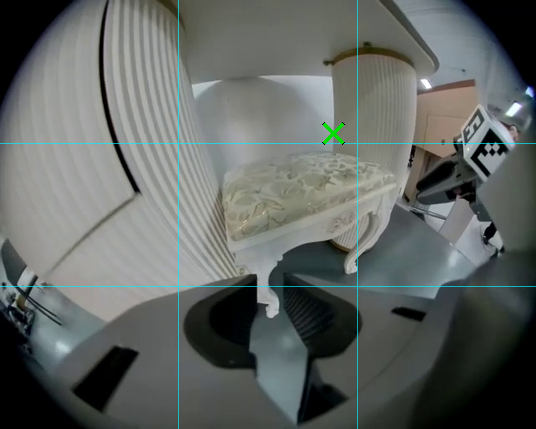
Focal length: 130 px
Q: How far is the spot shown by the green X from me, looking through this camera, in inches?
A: 17.9
